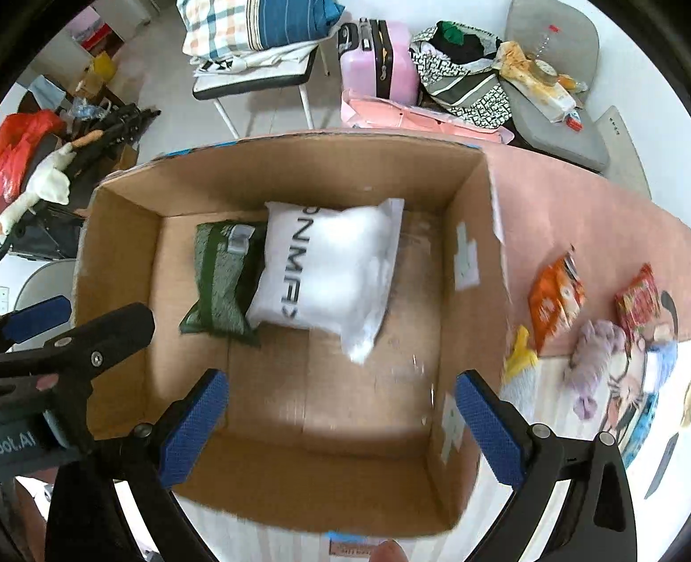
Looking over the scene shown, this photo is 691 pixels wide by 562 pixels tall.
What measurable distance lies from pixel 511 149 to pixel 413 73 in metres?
0.551

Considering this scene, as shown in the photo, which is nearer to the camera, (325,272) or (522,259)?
(325,272)

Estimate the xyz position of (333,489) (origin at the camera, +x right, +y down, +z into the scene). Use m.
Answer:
(-0.008, 0.162, 0.169)

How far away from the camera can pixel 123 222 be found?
0.709 feet

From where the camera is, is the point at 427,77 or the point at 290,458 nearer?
the point at 290,458

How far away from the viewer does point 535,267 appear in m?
0.240

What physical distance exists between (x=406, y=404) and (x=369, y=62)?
0.807 metres

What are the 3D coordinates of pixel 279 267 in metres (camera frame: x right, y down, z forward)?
(-0.048, -0.010, 0.197)

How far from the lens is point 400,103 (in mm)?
721

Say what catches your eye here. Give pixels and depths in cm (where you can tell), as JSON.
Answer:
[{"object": "pale lilac fuzzy cloth", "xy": [596, 355]}, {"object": "orange snack bag", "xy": [555, 297], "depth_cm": 19.7}, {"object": "pink-covered tabletop", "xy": [586, 205]}, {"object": "open brown cardboard box", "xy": [116, 302]}, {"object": "red snack bag", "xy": [635, 297]}]

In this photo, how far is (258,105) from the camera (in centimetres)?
113.8

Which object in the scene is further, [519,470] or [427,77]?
[427,77]

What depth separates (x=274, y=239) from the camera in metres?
0.204

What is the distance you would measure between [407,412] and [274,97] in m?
1.460

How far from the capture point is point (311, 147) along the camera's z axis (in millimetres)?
164

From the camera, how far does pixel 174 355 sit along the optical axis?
0.252m

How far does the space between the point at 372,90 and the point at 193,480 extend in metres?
0.933

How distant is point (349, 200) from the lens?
238 mm
